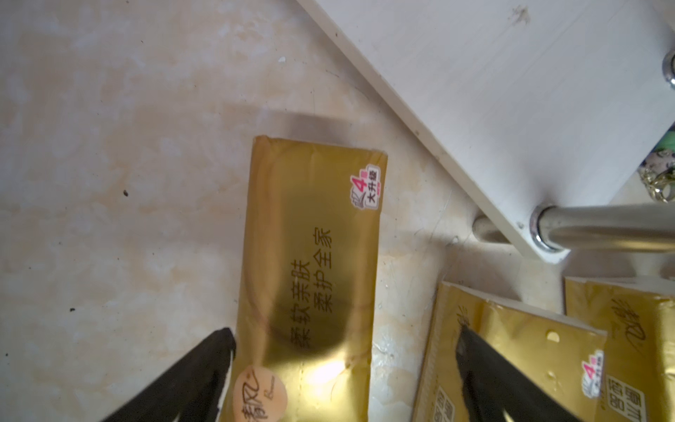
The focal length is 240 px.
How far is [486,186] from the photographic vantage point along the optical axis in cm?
15.3

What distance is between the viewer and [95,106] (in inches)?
7.88

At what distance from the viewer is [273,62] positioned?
21.6 centimetres

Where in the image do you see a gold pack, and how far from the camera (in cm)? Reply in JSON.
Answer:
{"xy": [310, 256], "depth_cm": 12.9}

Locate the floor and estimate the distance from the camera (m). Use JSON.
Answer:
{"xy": [110, 146], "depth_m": 0.198}

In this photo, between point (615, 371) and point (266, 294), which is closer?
point (266, 294)

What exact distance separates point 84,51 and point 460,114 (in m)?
0.310

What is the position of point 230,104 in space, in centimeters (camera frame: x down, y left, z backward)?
(-8.6, 9.8, -21.0)

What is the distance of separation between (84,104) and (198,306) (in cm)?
18.6

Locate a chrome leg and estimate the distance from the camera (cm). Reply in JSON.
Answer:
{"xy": [602, 226], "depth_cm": 11.9}

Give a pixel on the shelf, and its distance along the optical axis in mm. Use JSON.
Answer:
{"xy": [511, 91], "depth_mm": 161}

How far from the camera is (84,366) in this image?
18.3 centimetres

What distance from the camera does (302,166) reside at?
134 millimetres

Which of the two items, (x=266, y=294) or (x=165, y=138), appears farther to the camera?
(x=165, y=138)

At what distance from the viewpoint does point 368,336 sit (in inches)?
5.27

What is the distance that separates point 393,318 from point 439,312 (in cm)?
3.9

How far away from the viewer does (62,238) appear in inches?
7.44

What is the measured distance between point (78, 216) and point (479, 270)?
343mm

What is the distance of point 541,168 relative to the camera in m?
0.158

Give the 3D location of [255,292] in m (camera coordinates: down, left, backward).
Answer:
(0.042, 0.046, -0.127)

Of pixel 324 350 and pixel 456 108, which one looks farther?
pixel 456 108
